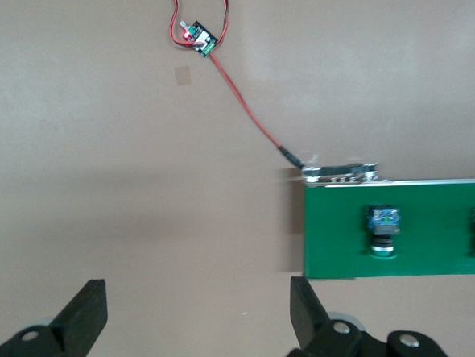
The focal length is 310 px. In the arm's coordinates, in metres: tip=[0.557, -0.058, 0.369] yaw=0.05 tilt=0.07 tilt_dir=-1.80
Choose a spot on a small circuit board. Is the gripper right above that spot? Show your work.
Small circuit board: at (196, 34)
Spot straight below the gripper: (218, 169)
Error right in the image ≈ -0.029 m
Error up in the image ≈ 0.221 m
Image right, in the arm's axes = (cos(yaw), sin(yaw)) = (cos(0.05), sin(0.05)) = (0.999, 0.050)
Image up, in the arm's axes = (-sin(yaw), cos(yaw)) = (-0.050, 0.999)
Move = error right × image right + error up × image up = -0.029 × (0.999, 0.050) + 0.221 × (-0.050, 0.999) = (-0.040, 0.219) m
Goal = tip + move = (0.557, -0.058) + (-0.040, 0.219) = (0.517, 0.161) m
Distance to move = √((-0.040)² + 0.219²) = 0.223 m
Lined up (within 0.02 m)? 0.223 ≥ 0.02, so no
